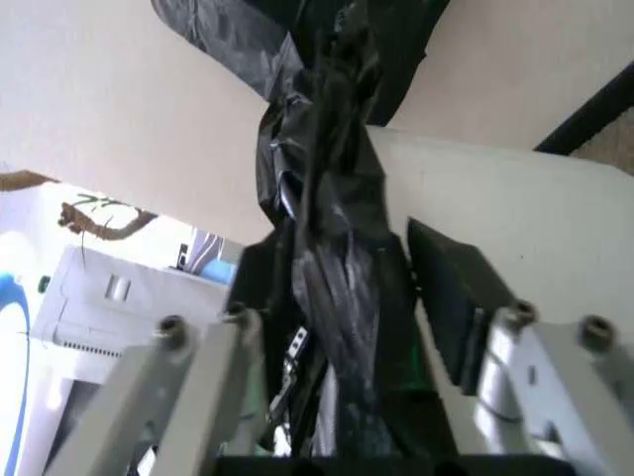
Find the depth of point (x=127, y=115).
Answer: about 57.3 cm
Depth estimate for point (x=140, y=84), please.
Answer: about 52.6 cm
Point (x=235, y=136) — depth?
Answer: about 59.2 cm
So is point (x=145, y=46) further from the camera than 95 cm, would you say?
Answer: no
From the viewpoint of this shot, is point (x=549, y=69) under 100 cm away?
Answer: yes
